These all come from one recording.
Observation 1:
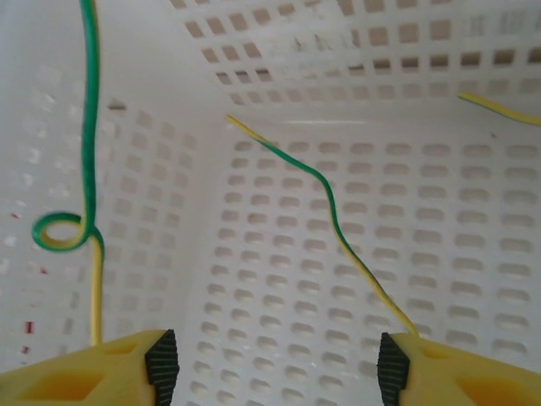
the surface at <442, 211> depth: 15.5 cm
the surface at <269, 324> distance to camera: 17.3 cm
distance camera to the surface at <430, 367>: 7.2 cm
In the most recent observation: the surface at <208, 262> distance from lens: 19.2 cm
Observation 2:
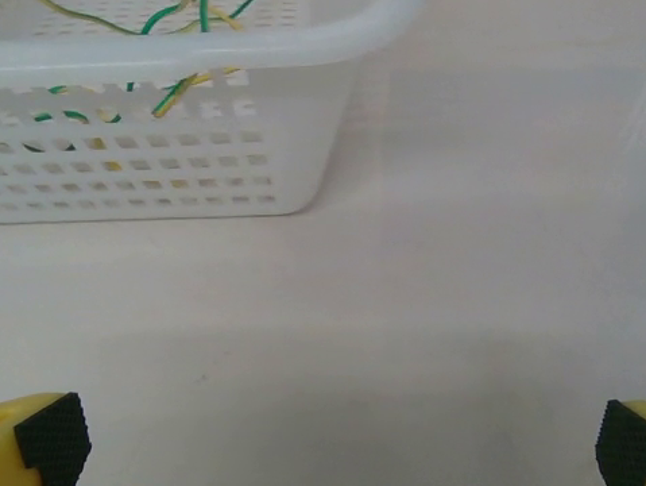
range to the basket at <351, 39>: 13.3 cm
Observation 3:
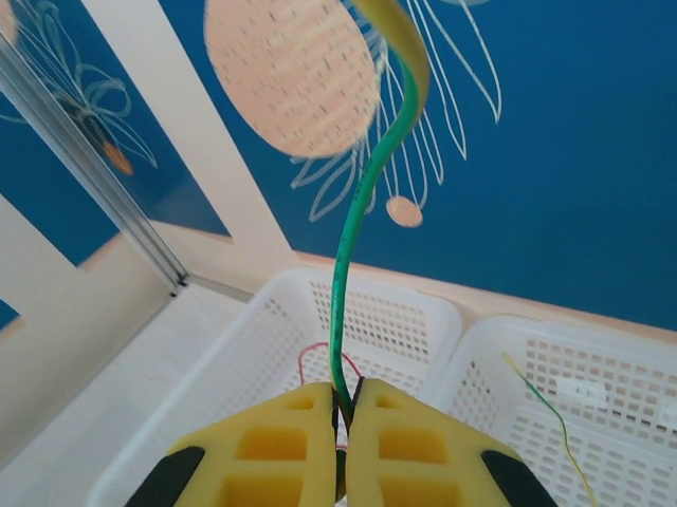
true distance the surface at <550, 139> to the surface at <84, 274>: 75.3 cm
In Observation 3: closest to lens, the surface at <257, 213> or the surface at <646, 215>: The surface at <646, 215>
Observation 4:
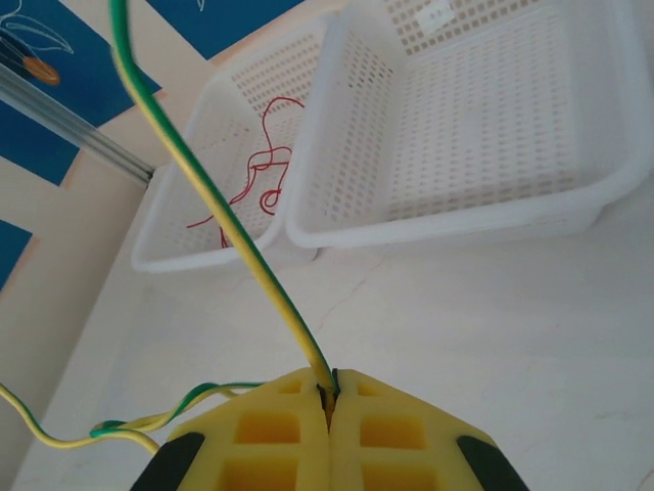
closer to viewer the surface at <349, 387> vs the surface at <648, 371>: The surface at <349, 387>
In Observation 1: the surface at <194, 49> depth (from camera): 16.8 cm
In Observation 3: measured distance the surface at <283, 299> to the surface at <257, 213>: 11.7 cm
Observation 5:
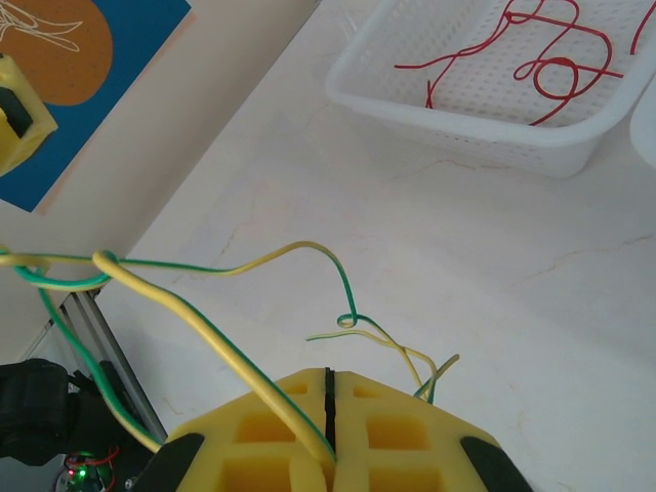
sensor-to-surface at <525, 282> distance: 31.8 cm
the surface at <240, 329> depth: 45.5 cm
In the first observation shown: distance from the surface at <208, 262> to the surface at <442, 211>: 11.1 cm
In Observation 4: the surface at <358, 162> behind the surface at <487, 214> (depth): 18.1 cm
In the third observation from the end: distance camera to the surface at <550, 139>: 25.8 cm
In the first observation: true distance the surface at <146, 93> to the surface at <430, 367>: 15.6 cm
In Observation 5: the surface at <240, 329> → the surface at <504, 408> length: 28.2 cm
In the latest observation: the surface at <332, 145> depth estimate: 51.3 cm
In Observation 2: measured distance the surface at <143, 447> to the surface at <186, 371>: 2.8 cm
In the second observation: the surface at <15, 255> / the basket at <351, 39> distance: 17.4 cm
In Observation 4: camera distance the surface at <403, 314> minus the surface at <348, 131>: -6.3 cm
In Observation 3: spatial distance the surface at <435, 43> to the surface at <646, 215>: 17.0 cm
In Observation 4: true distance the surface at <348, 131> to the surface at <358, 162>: 3.5 cm
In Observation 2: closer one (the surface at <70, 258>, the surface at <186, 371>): The surface at <186, 371>
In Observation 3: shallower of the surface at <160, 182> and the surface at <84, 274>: The surface at <160, 182>
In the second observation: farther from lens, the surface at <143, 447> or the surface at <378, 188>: The surface at <378, 188>
